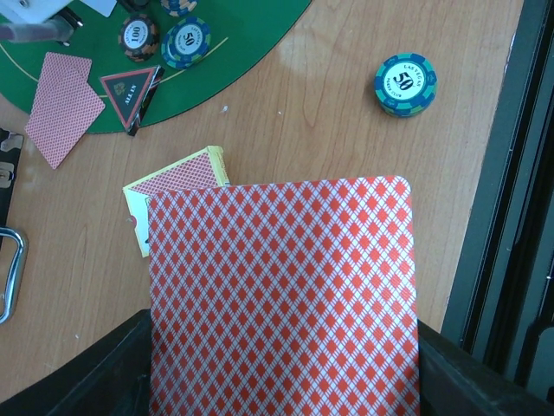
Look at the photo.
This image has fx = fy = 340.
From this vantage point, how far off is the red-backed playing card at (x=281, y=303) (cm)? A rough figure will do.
8 centimeters.
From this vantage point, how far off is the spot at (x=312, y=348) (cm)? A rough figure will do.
7 centimeters.
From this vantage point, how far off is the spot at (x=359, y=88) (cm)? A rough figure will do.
26 centimeters.
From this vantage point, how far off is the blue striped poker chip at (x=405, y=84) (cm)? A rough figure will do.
23 centimeters.
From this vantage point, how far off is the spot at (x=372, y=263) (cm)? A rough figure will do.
7 centimeters.
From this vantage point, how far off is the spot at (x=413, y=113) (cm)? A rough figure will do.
24 centimeters.
